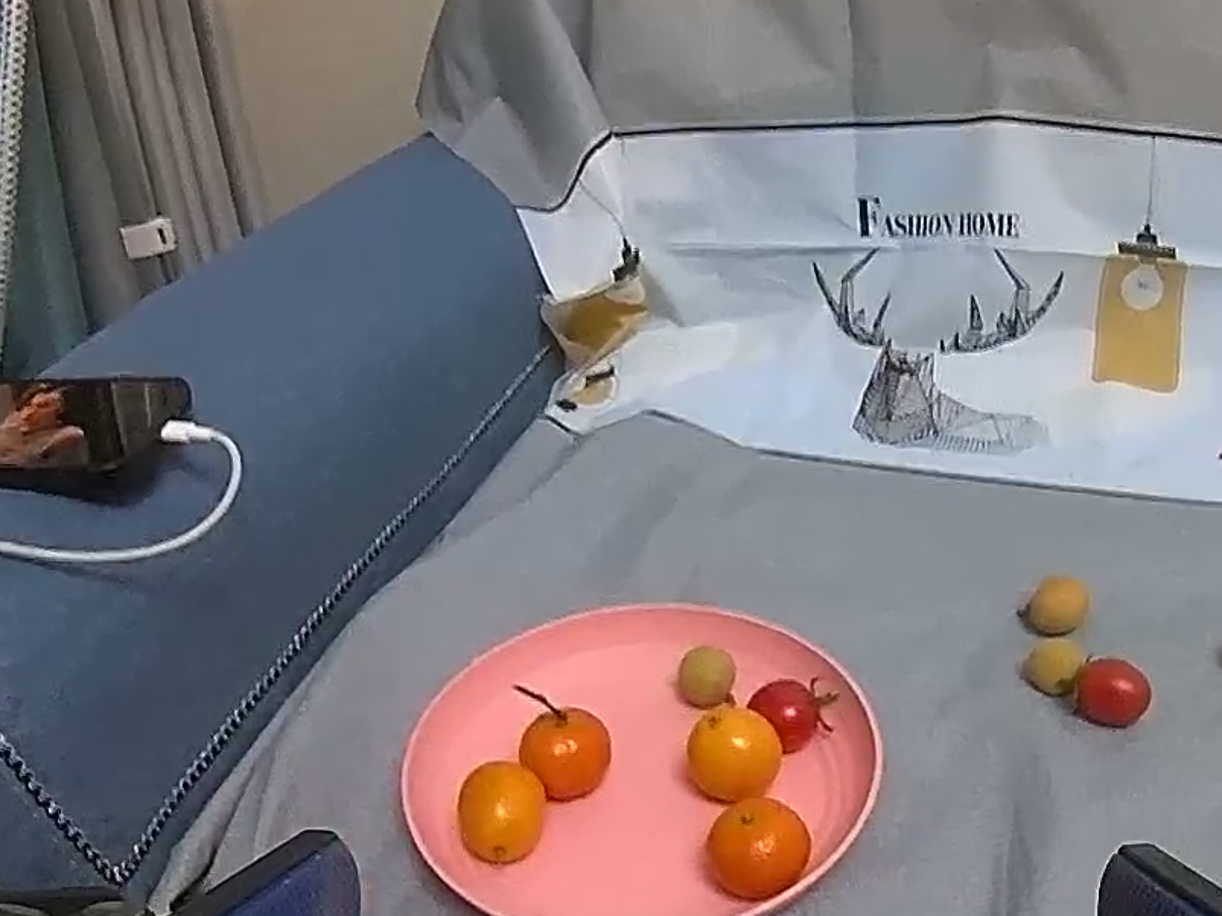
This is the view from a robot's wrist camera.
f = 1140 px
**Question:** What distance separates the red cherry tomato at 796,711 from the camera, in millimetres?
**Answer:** 482mm

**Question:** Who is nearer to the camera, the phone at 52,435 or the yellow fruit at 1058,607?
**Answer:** the phone

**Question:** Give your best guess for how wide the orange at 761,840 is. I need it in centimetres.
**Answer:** 4cm

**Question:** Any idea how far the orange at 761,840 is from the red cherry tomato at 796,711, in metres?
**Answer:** 0.08m

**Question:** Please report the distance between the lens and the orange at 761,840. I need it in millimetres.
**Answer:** 414mm

